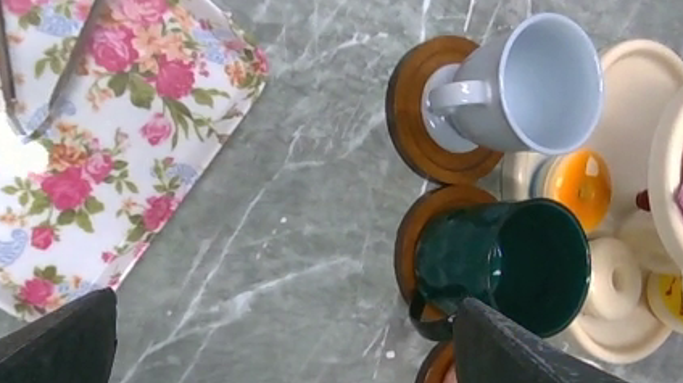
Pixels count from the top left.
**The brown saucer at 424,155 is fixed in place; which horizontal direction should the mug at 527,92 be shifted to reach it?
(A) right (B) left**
B

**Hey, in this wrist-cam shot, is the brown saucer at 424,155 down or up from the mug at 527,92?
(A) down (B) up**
A

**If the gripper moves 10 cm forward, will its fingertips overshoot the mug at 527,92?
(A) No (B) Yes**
A

